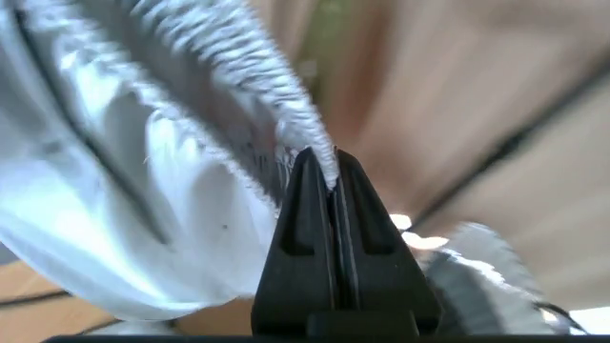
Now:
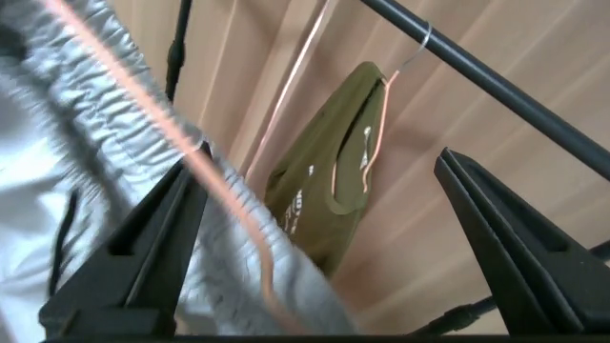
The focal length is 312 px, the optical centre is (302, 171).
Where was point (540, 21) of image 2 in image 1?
out of view
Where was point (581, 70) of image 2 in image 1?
out of view
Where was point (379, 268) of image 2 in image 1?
[412, 134]
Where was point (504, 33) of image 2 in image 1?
out of view
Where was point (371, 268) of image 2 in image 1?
[403, 136]
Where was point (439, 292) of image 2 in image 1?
[481, 140]
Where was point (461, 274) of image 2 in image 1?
[503, 113]
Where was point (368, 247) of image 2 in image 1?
[395, 114]
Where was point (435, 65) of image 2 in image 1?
out of view
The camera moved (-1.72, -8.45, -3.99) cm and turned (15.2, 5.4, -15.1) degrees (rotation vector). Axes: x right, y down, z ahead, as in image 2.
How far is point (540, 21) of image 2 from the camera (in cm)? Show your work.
Same point in image 1: out of view, so can't triangulate
Depth ~ 42.1 cm
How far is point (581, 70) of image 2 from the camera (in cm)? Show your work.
Same point in image 1: out of view, so can't triangulate
Depth ~ 42.8 cm
